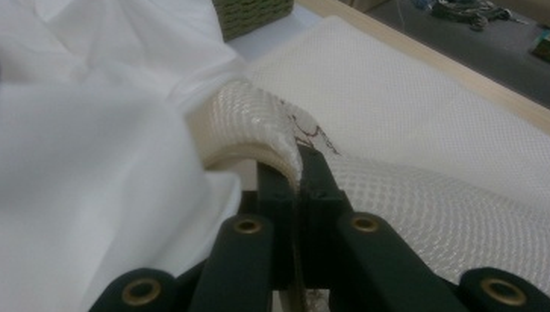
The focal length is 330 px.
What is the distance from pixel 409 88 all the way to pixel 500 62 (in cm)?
160.7

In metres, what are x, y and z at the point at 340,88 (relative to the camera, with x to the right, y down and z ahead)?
(0.067, -0.070, 0.344)

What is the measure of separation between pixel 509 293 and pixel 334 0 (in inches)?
18.92

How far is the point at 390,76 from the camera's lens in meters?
0.363

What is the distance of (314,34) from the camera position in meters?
0.398

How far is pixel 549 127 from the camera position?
1.168 feet

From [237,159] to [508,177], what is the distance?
284 mm

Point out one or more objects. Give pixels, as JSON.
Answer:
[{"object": "white mesh bag", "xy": [421, 112]}]

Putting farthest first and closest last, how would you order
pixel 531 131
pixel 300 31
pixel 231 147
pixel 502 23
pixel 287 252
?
pixel 502 23, pixel 300 31, pixel 531 131, pixel 231 147, pixel 287 252

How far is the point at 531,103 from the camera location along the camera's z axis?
383 mm

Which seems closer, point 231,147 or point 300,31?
point 231,147

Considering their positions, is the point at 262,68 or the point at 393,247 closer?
the point at 393,247

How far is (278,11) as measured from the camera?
41.4cm

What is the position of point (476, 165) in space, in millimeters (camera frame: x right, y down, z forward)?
(178, 9, 300)

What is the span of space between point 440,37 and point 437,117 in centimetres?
161.6

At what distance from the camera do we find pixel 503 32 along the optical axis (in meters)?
1.784

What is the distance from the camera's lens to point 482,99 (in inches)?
13.97

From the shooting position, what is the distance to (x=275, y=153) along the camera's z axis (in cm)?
9.5
